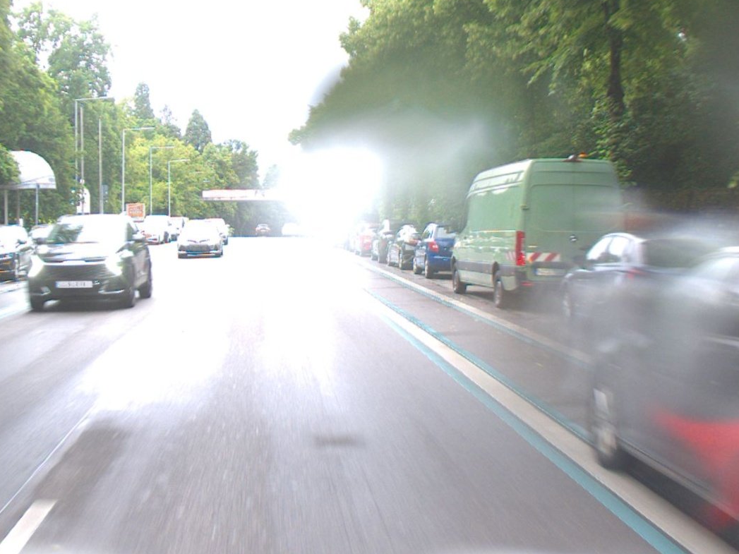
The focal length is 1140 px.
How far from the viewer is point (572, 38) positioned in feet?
85.5

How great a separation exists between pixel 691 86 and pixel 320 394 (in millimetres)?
24214

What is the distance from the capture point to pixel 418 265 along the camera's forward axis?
34.4 metres

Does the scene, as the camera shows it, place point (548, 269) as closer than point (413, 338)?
No

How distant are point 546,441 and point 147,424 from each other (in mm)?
2943

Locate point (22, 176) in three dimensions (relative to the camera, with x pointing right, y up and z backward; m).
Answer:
(-15.48, 4.24, -49.81)

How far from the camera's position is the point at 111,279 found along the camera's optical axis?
20045mm

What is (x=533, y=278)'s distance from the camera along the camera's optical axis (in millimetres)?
20042

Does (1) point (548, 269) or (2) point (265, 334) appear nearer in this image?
(2) point (265, 334)

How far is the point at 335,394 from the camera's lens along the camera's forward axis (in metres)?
10.3

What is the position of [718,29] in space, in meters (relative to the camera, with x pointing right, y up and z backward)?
(7.85, 5.33, -26.22)

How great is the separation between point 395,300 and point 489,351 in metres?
8.91

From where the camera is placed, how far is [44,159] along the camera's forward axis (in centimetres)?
5942

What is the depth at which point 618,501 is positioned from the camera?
6653 millimetres

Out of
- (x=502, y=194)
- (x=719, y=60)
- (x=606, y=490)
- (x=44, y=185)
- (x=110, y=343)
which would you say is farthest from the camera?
(x=44, y=185)

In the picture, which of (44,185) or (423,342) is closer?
(423,342)

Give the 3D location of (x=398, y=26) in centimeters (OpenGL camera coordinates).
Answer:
(86, 709, -3373)

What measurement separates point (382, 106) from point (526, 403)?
38.9m

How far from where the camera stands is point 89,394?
10092 millimetres

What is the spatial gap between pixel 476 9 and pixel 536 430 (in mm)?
25054

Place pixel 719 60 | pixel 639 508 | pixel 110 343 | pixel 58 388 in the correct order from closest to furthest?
1. pixel 639 508
2. pixel 58 388
3. pixel 110 343
4. pixel 719 60

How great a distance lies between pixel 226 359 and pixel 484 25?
872 inches

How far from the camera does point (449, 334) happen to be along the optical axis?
15974 millimetres
